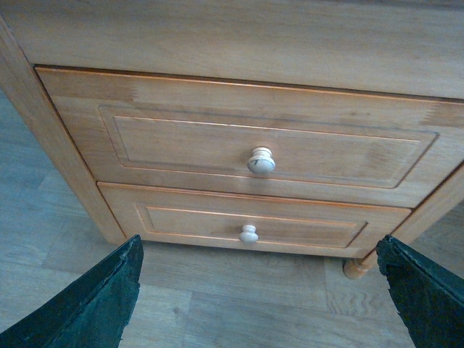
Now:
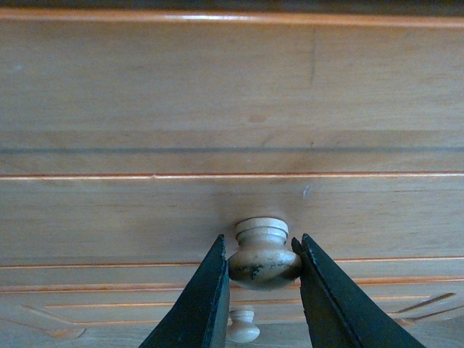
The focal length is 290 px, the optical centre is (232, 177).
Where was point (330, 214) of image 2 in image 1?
[285, 146]
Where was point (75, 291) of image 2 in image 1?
[170, 189]
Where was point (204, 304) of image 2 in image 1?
on the gripper
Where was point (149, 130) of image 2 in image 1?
[232, 109]
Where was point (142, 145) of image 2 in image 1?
[229, 113]
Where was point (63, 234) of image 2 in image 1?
[189, 146]
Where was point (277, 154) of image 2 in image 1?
[266, 119]
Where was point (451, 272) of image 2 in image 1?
[350, 195]
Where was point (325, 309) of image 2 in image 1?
on the gripper
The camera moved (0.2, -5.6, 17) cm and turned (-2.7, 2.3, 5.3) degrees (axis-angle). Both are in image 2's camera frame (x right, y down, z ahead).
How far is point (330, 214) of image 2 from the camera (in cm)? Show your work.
Match in image 1: (285, 146)
Lens distortion: small
Corrected for the turn = (285, 146) rotated by (2.7, -2.3, -5.3) degrees = (270, 128)
Parallax in y = 128 - 214 = -86 px
Pixels from centre = 128 - 177 = -49 px
Depth = (focal length * move down - pixels from centre * move ahead) / parallax = (290 * (-5.6) - (-49) * 17) / (-86) = (-1624 - (-833)) / (-86) = -791 / (-86) = 9.2 cm
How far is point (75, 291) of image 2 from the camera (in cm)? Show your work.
Match in image 1: (170, 189)
Lens distortion: small
Corrected for the turn = (170, 189) rotated by (2.7, -2.3, -5.3) degrees = (159, 182)
Parallax in y = 182 - 291 = -109 px
Pixels from centre = 182 - 177 = 5 px
Depth = (focal length * move down - pixels from centre * move ahead) / parallax = (290 * (-5.6) - 5 * 17) / (-109) = (-1624 - 85) / (-109) = -1709 / (-109) = 15.7 cm
